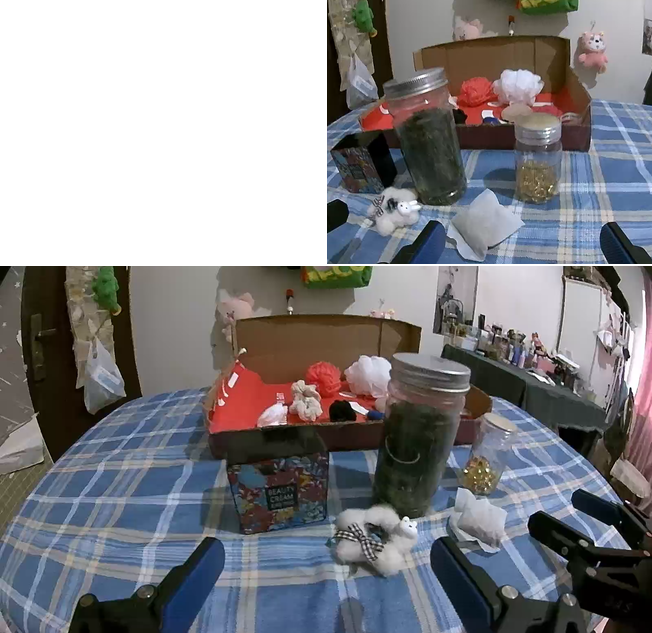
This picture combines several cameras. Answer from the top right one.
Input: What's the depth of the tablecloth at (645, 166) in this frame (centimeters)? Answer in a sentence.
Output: From where the picture was taken, the tablecloth at (645, 166) is about 21.6 centimeters away.
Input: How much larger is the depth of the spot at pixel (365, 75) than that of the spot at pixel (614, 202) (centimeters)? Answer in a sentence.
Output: The spot at pixel (365, 75) sits deeper in the scene than the spot at pixel (614, 202), by 92.7 centimeters.
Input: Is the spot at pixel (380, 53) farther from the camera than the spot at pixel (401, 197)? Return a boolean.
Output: true
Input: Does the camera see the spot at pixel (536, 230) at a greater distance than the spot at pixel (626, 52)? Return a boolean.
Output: false
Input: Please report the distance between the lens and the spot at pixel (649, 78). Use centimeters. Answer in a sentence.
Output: Along the camera's viewing axis, the spot at pixel (649, 78) is 108.4 centimeters out.
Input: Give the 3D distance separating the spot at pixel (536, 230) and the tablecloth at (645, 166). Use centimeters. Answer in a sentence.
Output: The segment joining the spot at pixel (536, 230) and the tablecloth at (645, 166) has a length of 17.1 centimeters.
